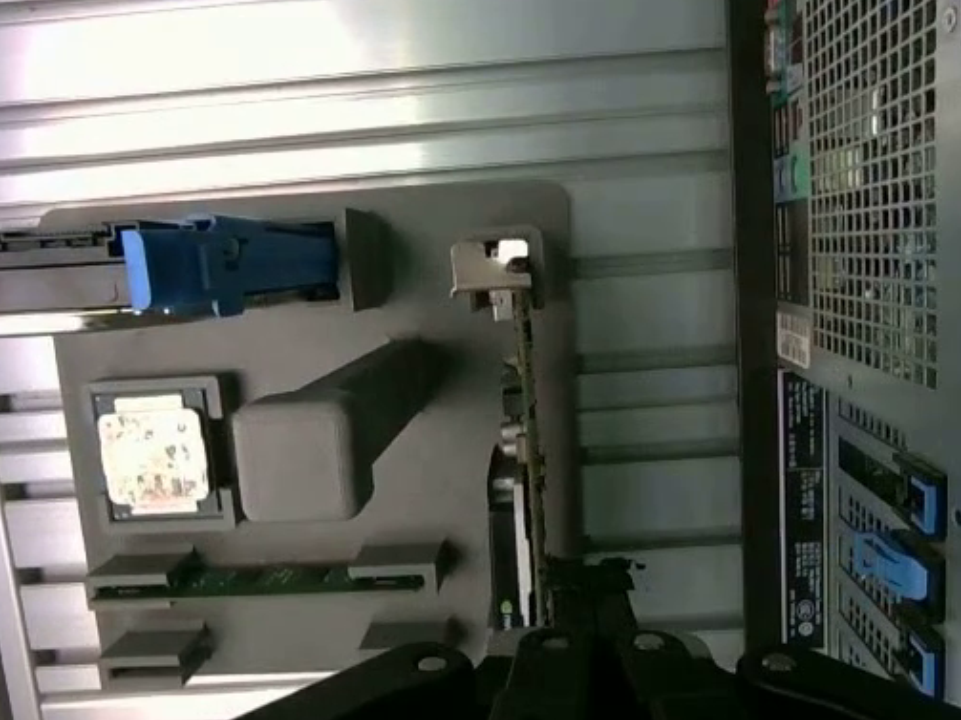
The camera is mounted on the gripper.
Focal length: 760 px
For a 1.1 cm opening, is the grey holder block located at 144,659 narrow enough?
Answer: No.
